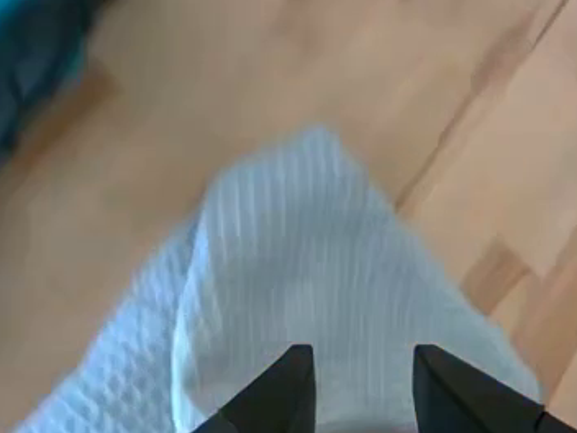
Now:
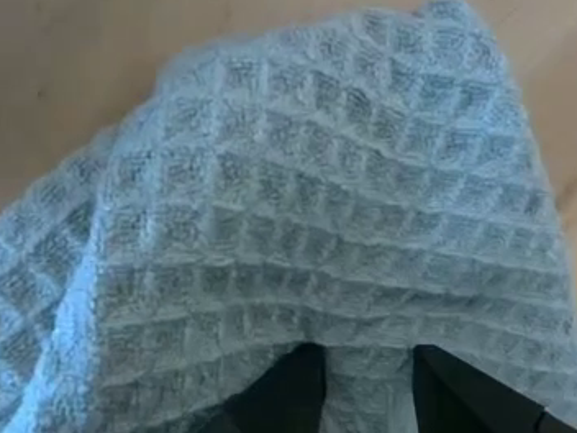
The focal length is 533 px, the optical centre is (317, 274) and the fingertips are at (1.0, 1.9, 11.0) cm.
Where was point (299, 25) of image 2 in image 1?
[258, 154]
